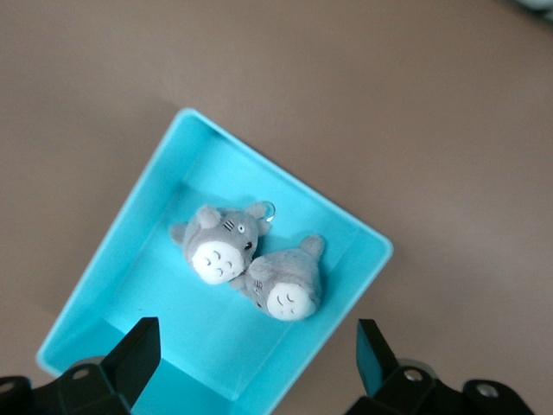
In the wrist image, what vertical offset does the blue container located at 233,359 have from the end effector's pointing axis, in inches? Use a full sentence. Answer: The vertical component of the blue container located at 233,359's offset from the gripper axis, in the wrist image, is 6 inches down.
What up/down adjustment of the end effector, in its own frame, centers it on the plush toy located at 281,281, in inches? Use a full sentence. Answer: The up/down move of the end effector in its own frame that lines it up with the plush toy located at 281,281 is 1 inch down.
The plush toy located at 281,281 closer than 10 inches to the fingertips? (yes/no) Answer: Yes
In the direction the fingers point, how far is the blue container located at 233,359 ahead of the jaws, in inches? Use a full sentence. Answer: The approach-axis offset between the TCP and the blue container located at 233,359 is 11 inches.
